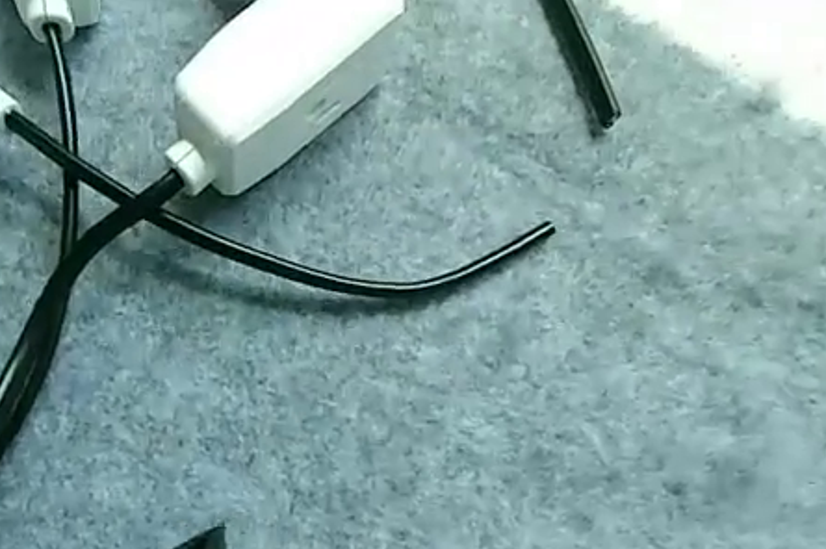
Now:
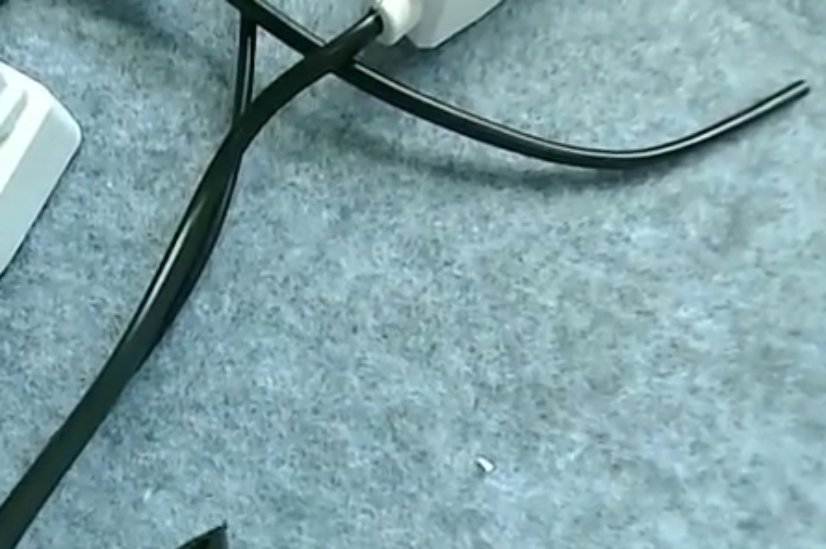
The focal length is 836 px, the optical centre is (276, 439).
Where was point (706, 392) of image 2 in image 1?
[489, 491]
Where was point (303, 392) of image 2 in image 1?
[136, 502]
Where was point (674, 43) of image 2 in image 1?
[445, 189]
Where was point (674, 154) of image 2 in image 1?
[450, 284]
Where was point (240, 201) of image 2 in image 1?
[72, 329]
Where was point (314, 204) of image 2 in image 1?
[140, 331]
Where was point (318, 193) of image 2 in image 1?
[143, 321]
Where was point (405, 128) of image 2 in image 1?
[219, 263]
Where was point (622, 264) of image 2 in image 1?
[412, 379]
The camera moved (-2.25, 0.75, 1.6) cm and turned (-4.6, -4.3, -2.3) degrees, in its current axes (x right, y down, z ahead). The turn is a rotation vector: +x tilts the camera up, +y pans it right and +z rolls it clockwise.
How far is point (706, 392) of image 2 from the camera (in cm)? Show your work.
Same point in image 1: (489, 491)
Lens distortion: small
Corrected for the turn = (489, 491) rotated by (4.6, 4.3, 2.3) degrees = (556, 434)
Disparity in x = 556 − 706 = -150 px
Pixels from centre = 556 − 276 = 280 px
Depth = (focal length × move right − pixels from centre × move ahead) ÷ disparity = (836 × (-2.25) − 280 × 1.6) ÷ (-150) = (-1881 − 448) ÷ (-150) = -2329 ÷ (-150) = 15.5 cm
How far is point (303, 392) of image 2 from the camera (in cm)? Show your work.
Same point in image 1: (136, 502)
Lens distortion: small
Corrected for the turn = (136, 502) rotated by (4.6, 4.3, 2.3) degrees = (199, 430)
Disparity in x = 199 − 303 = -104 px
Pixels from centre = 199 − 276 = -77 px
Depth = (focal length × move right − pixels from centre × move ahead) ÷ disparity = (836 × (-2.25) − (-77) × 1.6) ÷ (-104) = (-1881 − (-123.2)) ÷ (-104) = -1757.8 ÷ (-104) = 16.9 cm
